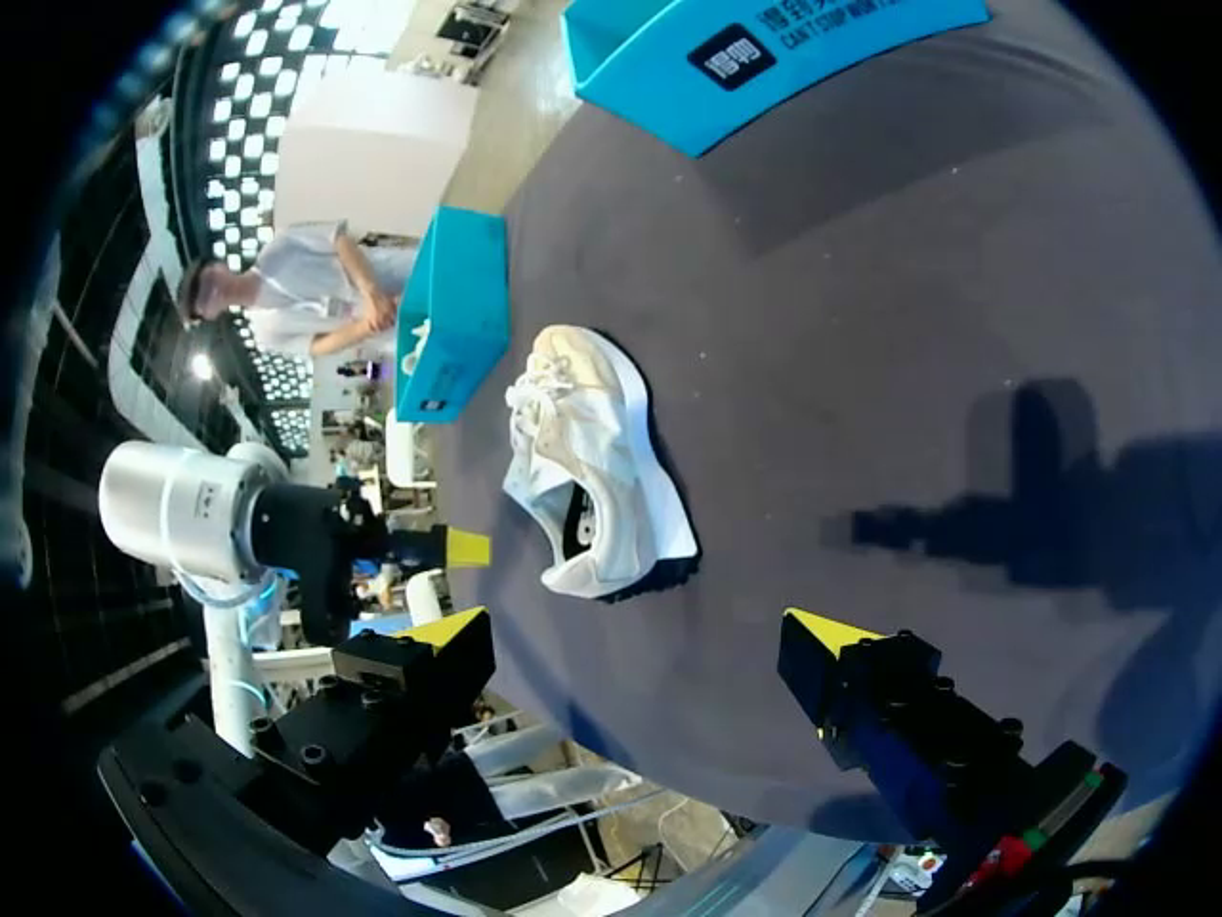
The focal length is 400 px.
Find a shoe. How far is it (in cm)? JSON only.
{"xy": [590, 480], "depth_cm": 30.6}
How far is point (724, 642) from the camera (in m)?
0.31
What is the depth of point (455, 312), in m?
0.54
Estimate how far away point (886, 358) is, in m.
0.21
